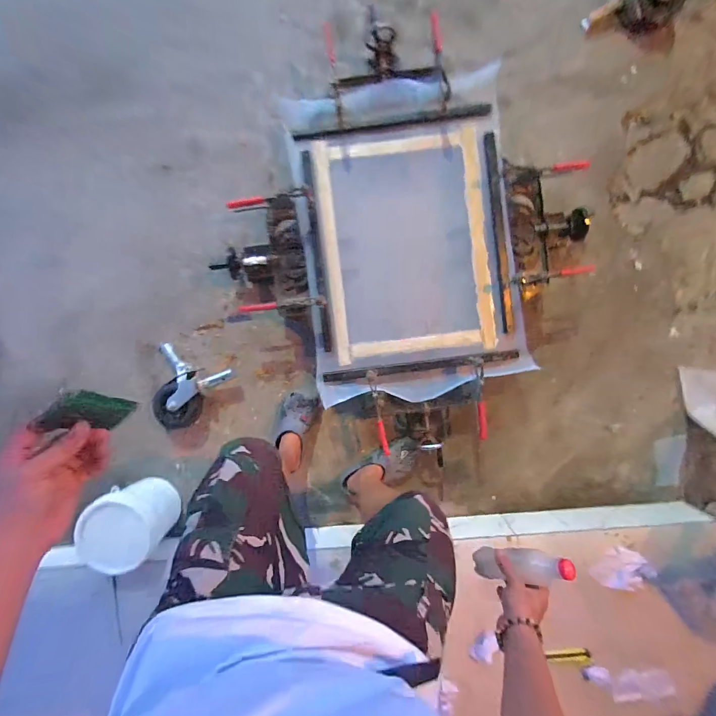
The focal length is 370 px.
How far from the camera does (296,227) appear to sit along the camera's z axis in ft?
3.79

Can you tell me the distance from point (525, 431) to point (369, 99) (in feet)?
3.81

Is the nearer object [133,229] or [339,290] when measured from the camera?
[339,290]

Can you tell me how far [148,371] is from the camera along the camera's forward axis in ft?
4.24

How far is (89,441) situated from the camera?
393mm

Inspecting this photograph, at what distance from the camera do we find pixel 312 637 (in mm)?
472

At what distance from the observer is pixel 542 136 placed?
4.036 ft

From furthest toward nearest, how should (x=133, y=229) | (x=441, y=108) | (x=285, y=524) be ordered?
(x=133, y=229)
(x=441, y=108)
(x=285, y=524)

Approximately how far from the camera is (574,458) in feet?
4.12

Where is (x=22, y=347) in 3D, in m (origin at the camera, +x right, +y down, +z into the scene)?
(-1.101, -0.034, 1.218)

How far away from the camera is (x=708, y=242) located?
1.15 metres

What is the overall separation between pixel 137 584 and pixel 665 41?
240.9 centimetres

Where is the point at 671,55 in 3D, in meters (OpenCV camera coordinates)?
(0.996, -0.963, 1.178)

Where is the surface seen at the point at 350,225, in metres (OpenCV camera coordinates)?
(-0.024, -0.413, 1.154)

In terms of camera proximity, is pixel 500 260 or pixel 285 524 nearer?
pixel 285 524

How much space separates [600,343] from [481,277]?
1.475 feet

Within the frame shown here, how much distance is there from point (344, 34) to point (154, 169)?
853 mm

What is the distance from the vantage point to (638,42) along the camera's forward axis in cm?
120.5

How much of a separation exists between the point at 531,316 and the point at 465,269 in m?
0.27

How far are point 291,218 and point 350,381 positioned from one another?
0.54 metres

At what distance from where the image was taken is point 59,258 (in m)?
1.28

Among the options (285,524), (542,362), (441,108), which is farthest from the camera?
(542,362)

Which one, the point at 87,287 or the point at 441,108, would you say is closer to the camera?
the point at 441,108
